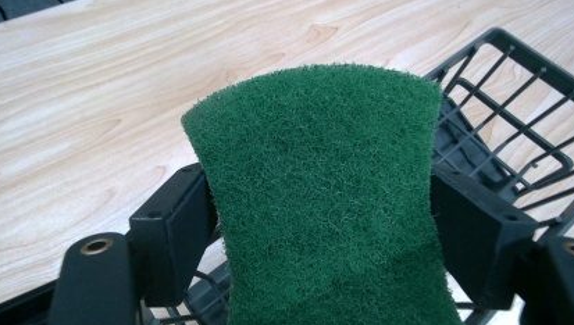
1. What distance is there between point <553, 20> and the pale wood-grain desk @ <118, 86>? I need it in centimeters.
45.9 centimeters
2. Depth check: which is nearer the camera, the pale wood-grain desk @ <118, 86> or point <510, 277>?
point <510, 277>
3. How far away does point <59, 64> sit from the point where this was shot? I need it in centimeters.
28.3 centimeters
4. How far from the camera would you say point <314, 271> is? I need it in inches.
2.8 inches
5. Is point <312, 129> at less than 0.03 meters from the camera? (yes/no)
no
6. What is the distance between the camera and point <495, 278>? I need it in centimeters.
6.8 centimeters
